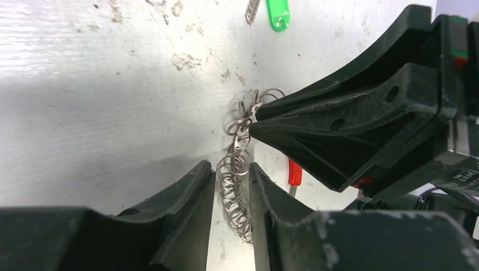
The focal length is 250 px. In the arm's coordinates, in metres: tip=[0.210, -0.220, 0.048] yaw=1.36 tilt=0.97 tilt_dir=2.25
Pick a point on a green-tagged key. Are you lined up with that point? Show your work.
Green-tagged key: at (280, 16)
Where the gripper would land, going straight down: (193, 153)
Error right in the image ≈ 0.087 m
Error up in the image ≈ 0.109 m
Image right, in the arm's axes = (cos(yaw), sin(yaw)) = (cos(1.36), sin(1.36)) = (0.209, 0.978)
Image up, in the arm's axes = (-sin(yaw), cos(yaw)) = (-0.978, 0.209)
Move = error right · image right + error up · image up = 0.087 · (0.209, 0.978) + 0.109 · (-0.978, 0.209) = (-0.088, 0.108) m
Target = tip + move = (0.210, -0.220) + (-0.088, 0.108) = (0.122, -0.112) m
Distance to move = √((-0.088)² + 0.108²) = 0.139 m
Lined up (within 0.02 m)? 0.139 ≥ 0.02, so no
